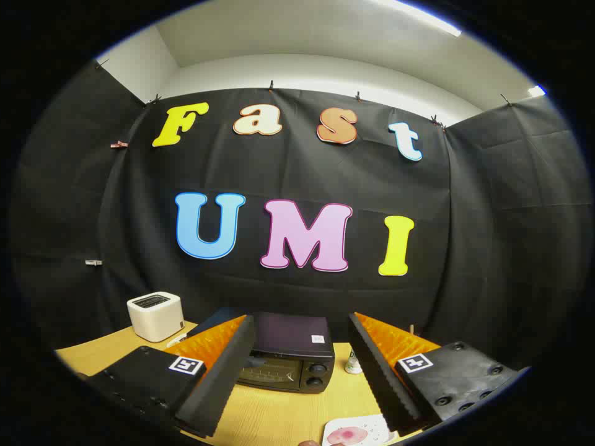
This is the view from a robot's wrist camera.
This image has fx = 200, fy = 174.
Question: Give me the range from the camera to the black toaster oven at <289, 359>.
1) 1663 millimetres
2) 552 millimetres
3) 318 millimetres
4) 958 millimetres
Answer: 3

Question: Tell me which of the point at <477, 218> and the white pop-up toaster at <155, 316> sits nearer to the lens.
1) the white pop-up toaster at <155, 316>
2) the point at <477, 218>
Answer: 1

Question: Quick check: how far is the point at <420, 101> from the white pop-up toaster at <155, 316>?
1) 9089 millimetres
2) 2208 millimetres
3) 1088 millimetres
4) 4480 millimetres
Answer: 2

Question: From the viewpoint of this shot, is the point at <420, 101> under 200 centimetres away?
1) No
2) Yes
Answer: 2

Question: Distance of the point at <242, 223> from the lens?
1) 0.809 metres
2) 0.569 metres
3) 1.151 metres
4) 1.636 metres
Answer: 1

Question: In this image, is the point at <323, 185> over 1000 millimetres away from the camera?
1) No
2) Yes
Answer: 1

